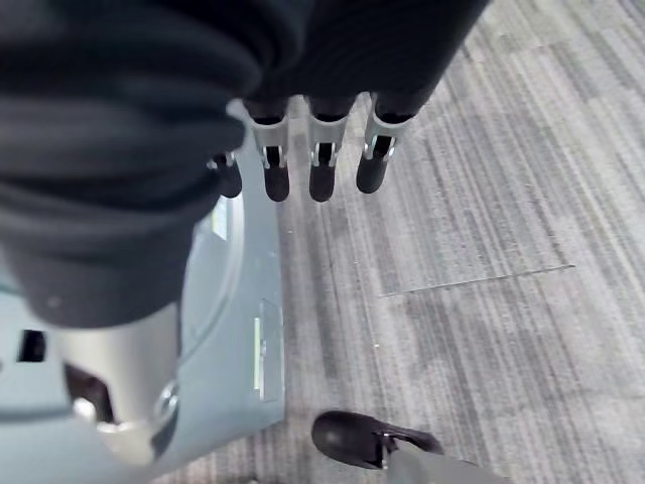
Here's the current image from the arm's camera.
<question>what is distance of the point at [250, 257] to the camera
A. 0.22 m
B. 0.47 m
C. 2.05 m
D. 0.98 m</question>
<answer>B</answer>
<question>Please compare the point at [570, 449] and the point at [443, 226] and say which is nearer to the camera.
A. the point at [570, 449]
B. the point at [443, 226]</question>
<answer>A</answer>
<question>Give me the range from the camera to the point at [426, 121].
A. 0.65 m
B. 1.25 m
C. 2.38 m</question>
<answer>A</answer>
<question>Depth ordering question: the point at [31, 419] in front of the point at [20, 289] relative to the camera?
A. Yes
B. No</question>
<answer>B</answer>
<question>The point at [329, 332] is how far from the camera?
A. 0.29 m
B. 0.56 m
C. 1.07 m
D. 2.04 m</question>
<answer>B</answer>
